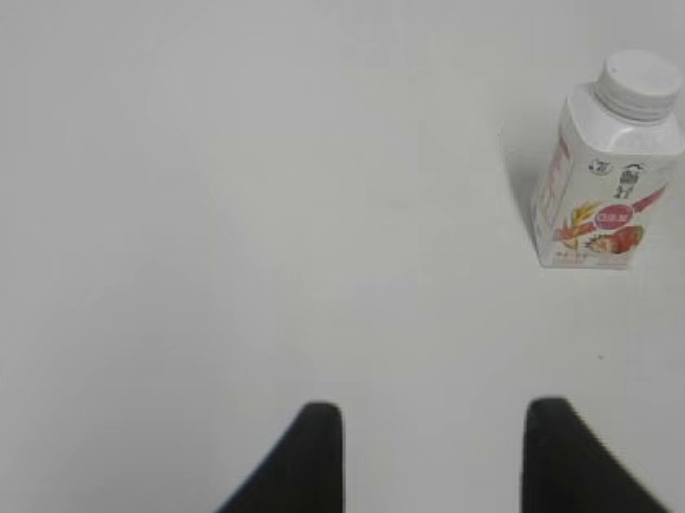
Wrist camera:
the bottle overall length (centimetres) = 10.6
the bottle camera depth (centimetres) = 34.7
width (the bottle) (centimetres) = 5.3
